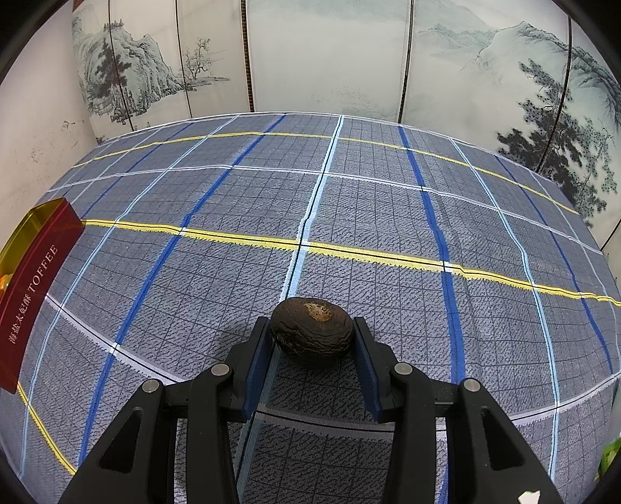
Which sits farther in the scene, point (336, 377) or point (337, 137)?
point (337, 137)

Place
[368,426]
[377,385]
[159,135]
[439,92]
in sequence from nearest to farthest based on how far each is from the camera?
[377,385], [368,426], [159,135], [439,92]

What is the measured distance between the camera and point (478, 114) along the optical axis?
46.2 centimetres

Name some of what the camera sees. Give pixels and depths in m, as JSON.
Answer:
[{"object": "dark wrinkled fruit", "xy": [311, 332], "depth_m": 0.097}, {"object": "blue checked cloth", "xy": [349, 202], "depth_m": 0.201}]

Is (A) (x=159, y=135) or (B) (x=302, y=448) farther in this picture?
(A) (x=159, y=135)

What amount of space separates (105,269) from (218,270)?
4.72 inches

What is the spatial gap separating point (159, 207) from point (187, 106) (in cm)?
107.4

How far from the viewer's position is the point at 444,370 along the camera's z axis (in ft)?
0.35

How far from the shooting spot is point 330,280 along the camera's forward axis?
149mm

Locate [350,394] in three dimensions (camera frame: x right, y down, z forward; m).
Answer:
(0.021, 0.065, 0.105)

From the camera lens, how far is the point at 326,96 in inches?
24.25

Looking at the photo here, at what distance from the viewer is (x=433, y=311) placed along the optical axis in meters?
0.13

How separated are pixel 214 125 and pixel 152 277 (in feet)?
1.17

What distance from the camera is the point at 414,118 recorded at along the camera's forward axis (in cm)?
59.0

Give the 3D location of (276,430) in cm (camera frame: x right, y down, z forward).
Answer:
(-1.5, 8.0, 9.3)

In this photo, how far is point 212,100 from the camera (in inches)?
30.16

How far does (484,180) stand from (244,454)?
377 millimetres

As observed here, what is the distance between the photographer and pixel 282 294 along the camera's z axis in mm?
143
